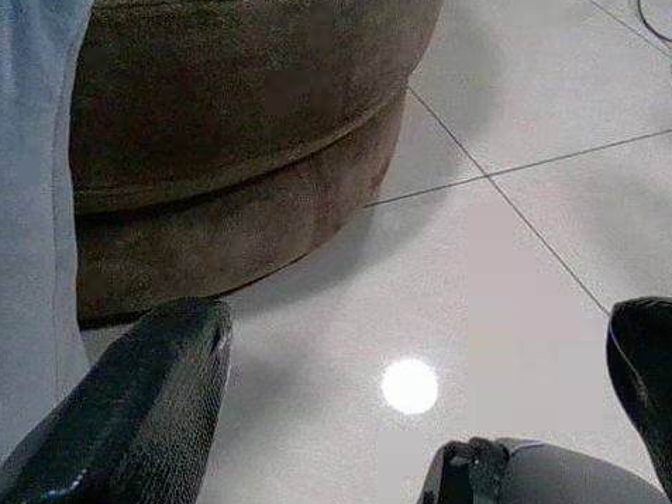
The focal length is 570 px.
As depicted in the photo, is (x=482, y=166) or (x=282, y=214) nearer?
(x=282, y=214)

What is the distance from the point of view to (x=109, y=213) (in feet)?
1.517

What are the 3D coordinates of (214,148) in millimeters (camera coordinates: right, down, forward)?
(-87, -74, 428)

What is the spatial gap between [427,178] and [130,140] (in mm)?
492

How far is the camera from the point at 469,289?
672 millimetres

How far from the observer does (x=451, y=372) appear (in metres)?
0.591

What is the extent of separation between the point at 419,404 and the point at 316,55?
0.340 meters

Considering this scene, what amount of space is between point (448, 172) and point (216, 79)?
493mm

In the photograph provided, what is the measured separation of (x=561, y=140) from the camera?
2.909ft

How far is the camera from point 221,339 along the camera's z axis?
9.8cm

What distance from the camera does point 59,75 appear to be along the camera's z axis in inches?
9.70

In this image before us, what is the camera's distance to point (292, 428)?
0.541 meters

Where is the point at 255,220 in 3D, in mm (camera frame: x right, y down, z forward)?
(-71, -28, 525)

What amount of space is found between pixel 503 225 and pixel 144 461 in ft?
2.396

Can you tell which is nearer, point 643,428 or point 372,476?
point 643,428

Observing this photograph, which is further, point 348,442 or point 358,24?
point 348,442

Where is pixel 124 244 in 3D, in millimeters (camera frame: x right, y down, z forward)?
(-174, -6, 491)

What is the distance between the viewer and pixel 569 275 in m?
0.697

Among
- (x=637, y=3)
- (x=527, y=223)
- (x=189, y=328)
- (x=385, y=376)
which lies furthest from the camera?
(x=637, y=3)

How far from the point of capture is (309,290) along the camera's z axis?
25.81 inches

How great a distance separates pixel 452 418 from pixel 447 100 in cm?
56.3

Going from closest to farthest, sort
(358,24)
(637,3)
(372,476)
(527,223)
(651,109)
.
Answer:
(358,24) → (372,476) → (527,223) → (651,109) → (637,3)

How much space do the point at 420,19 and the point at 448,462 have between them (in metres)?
0.418
